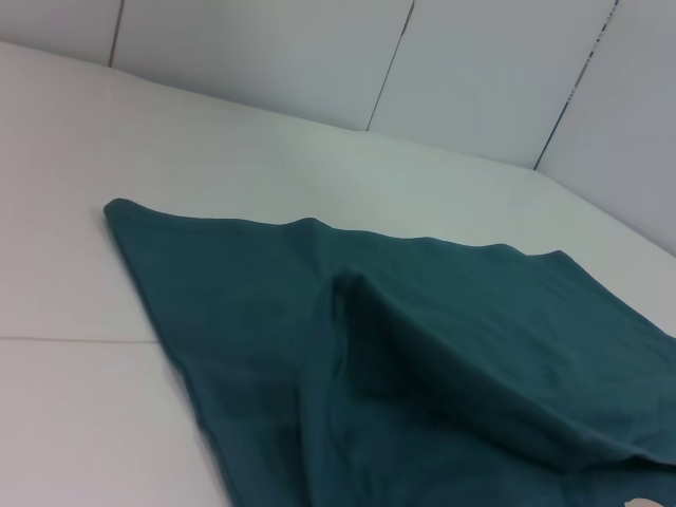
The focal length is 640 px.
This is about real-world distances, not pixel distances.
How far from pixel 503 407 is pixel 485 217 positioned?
487mm

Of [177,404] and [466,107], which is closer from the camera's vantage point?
[177,404]

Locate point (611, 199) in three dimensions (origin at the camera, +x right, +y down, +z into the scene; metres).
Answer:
(0.462, -0.097, 1.072)

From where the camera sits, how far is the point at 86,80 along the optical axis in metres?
0.76

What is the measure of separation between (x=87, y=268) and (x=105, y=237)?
0.157 feet

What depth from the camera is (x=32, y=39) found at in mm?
790

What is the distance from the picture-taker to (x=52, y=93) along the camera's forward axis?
677 millimetres

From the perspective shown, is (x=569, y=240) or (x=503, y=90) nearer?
(x=569, y=240)

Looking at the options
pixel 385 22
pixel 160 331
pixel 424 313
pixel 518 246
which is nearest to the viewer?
pixel 160 331

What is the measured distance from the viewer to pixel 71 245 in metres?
0.42

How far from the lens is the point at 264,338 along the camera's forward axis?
0.40 m

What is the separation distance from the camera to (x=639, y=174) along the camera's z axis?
1033 mm

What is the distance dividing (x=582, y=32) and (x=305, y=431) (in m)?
1.00

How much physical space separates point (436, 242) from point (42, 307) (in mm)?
402

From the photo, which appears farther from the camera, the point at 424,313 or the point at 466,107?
the point at 466,107

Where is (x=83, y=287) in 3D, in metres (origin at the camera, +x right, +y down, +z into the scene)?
(-0.147, 0.018, 0.387)

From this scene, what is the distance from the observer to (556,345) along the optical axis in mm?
523

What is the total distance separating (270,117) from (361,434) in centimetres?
63.1

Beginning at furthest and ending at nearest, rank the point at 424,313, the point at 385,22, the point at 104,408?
the point at 385,22 > the point at 424,313 > the point at 104,408

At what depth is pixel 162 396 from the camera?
326 millimetres

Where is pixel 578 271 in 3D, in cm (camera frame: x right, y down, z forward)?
(27.3, 1.5, 71.5)

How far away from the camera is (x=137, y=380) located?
1.085ft
